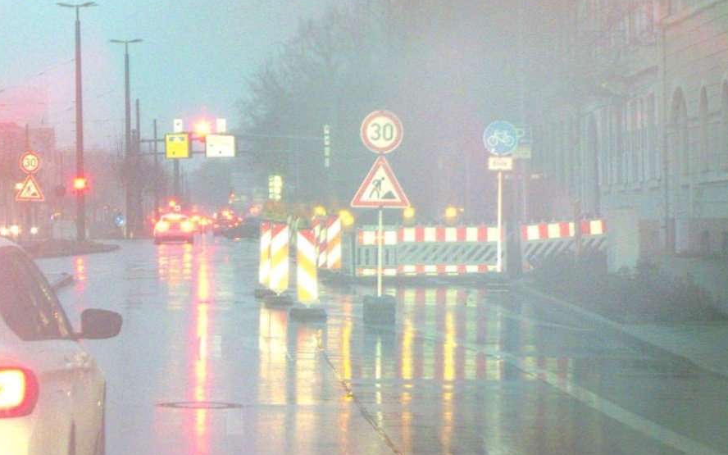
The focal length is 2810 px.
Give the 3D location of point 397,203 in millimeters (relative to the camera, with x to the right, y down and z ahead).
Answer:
(581, -414, 49248)

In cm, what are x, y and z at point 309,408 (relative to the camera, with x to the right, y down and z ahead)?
(-86, 287, 4472)

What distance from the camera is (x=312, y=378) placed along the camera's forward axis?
147 feet

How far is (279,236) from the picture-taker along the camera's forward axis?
47.4 m

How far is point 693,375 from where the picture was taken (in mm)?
48849

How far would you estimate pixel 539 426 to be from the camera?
49272mm

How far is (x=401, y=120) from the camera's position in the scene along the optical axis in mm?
39747

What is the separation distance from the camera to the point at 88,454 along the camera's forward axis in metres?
10.7

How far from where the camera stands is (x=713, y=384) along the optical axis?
4872cm

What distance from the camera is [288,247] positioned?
47421mm

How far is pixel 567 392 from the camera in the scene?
161ft
